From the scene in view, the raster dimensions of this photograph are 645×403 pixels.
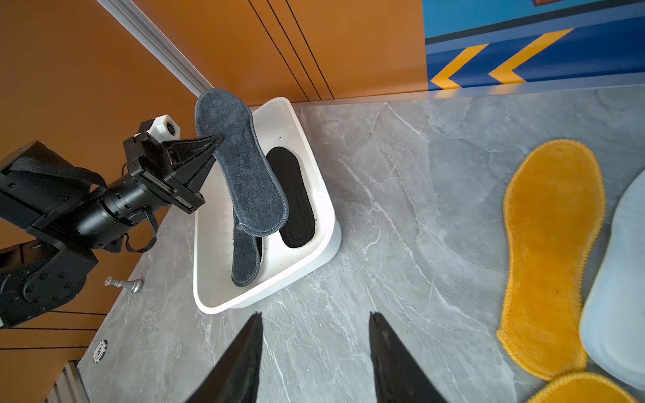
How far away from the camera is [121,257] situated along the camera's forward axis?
57.2 centimetres

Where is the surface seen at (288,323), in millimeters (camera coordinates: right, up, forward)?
(-40, -174, 333)

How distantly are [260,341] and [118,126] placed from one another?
0.683 meters

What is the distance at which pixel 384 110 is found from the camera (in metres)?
0.428

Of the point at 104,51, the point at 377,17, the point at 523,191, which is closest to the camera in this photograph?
the point at 523,191

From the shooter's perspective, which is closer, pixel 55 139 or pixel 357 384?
pixel 357 384

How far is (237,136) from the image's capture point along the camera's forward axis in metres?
0.317

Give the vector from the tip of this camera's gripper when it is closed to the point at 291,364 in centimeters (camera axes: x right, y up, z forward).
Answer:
(-3.3, -16.2, 21.1)

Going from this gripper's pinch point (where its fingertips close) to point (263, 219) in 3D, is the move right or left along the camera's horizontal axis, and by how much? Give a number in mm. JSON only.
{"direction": "left", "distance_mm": 63}

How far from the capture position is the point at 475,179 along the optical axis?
304 millimetres

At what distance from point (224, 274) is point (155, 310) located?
0.219 metres

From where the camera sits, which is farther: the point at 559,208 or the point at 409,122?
the point at 409,122

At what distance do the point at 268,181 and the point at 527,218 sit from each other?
0.307 metres

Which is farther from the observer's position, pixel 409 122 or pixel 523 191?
pixel 409 122

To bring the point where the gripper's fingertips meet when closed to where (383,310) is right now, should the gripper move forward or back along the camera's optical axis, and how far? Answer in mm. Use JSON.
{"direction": "forward", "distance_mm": 190}

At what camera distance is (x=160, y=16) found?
522mm

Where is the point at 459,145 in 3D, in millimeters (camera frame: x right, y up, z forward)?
(213, 71, 333)

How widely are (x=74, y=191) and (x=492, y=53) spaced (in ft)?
1.869

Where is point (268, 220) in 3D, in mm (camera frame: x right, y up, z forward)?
(-56, -26, 271)

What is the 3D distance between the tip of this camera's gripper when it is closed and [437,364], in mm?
228

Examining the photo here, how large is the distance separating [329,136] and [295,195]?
0.137 metres

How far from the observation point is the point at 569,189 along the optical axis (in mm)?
251

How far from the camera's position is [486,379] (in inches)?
8.71

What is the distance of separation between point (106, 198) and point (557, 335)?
49.7 centimetres

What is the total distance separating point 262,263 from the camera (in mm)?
392

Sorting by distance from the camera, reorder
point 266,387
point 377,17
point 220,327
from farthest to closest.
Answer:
point 220,327, point 377,17, point 266,387

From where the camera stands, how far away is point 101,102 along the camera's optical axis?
20.53 inches
